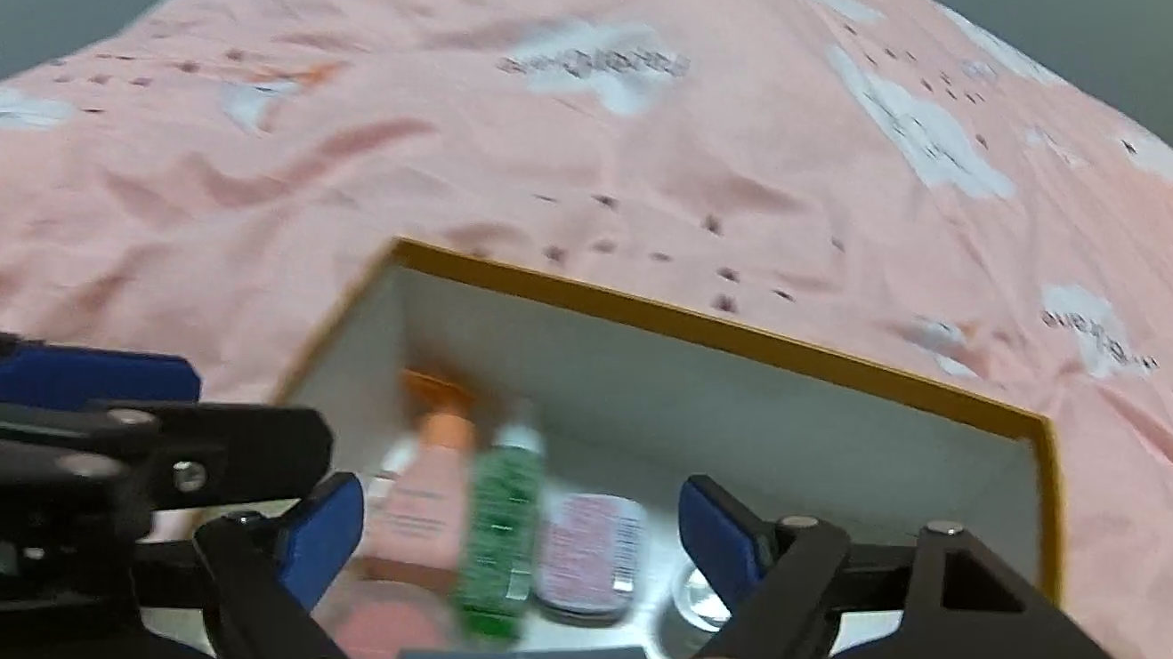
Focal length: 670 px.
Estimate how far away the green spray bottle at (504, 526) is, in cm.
28.7
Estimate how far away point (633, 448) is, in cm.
33.3
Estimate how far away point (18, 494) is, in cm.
6.8
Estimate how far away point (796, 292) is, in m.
0.393
